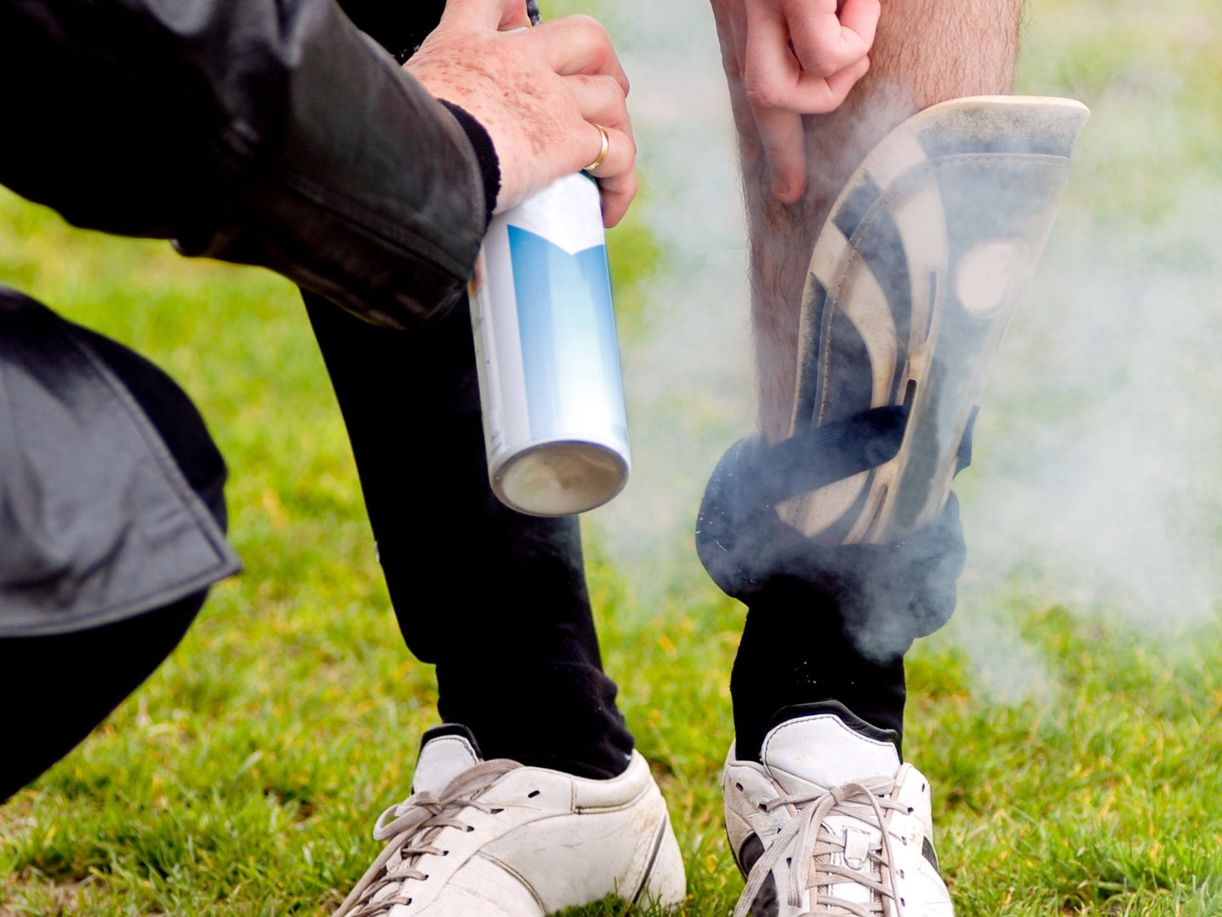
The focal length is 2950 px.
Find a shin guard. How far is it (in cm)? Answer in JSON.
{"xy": [895, 370], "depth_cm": 153.6}
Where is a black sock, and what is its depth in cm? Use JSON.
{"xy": [806, 667], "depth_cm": 159.0}
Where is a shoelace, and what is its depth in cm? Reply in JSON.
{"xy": [411, 843], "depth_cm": 156.8}
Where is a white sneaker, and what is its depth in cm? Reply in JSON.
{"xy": [470, 891], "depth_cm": 154.1}
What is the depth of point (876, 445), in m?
1.547
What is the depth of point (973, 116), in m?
1.493
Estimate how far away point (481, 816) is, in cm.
157.2
